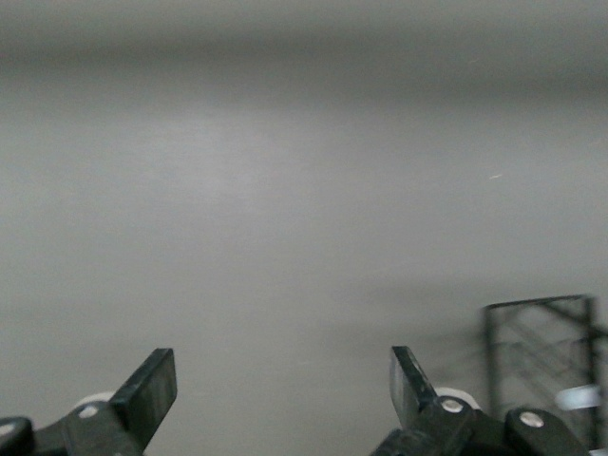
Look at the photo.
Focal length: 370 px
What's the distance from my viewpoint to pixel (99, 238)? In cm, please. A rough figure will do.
52
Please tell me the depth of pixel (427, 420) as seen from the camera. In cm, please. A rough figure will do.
10
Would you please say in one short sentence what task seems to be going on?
The gripper is open with nothing held in it, but the photo doesn't show clearly which task is under way.
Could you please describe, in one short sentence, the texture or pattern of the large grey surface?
The grey surface looks mostly smooth and plain, with soft shading across it.
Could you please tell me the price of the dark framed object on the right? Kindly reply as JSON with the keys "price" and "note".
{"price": null, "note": "The price can't be told from the photo."}
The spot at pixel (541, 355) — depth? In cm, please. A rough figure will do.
49
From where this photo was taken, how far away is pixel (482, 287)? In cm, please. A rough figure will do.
49
